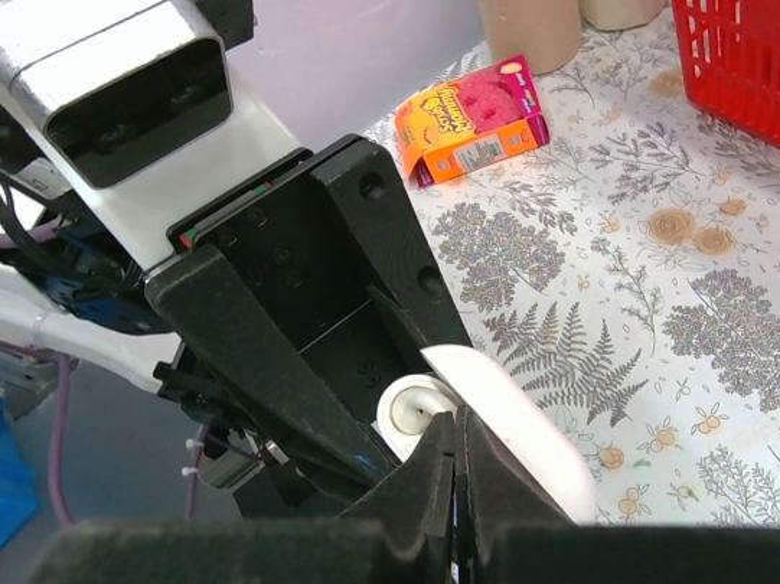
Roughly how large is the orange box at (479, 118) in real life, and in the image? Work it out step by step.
Real size ≈ 15.6 cm
Edges: (400, 148), (537, 98)
Size in pixels = √((537 − 400)² + (148 − 98)²) = 146 px
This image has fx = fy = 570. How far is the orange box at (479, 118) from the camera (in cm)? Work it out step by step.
Distance = focal length × real size ÷ size in pixels = 570 × 15.6 ÷ 146 = 60.9 cm
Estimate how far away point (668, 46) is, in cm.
60.7
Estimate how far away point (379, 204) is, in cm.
16.3
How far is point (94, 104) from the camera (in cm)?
11.3
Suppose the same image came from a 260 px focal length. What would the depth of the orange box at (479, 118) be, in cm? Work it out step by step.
Distance = focal length × real size ÷ size in pixels = 260 × 15.6 ÷ 146 = 27.8 cm
